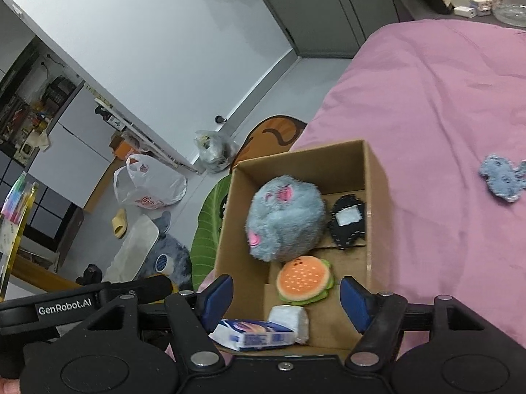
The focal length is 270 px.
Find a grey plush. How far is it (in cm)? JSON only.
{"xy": [283, 222], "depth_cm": 26.2}
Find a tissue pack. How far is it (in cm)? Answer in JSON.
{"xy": [254, 333], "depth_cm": 21.4}
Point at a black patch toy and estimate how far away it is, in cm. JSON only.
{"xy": [347, 221], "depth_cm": 28.3}
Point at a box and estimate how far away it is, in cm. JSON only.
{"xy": [373, 207], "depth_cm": 21.5}
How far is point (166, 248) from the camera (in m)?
1.157
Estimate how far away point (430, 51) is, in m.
0.352
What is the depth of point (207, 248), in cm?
104.3
